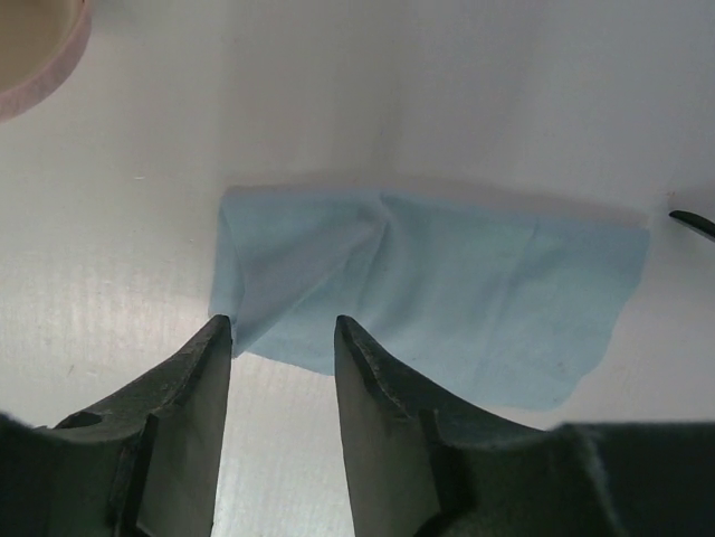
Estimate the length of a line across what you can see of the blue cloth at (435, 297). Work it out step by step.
True span ~ 13.7 cm
Edge pixels: (216, 264), (614, 324)
Apparent span = sqrt((614 - 216)**2 + (324 - 264)**2) = 402 px
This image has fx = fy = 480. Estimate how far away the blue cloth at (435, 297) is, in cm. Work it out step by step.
Distance = focal length * true span / apparent span = 480 * 13.7 / 402 = 16.4 cm
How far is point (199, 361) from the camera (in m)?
0.10
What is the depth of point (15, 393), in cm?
17.9
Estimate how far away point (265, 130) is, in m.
0.15
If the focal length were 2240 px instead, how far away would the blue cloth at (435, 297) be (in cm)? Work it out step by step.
Distance = focal length * true span / apparent span = 2240 * 13.7 / 402 = 76.3 cm
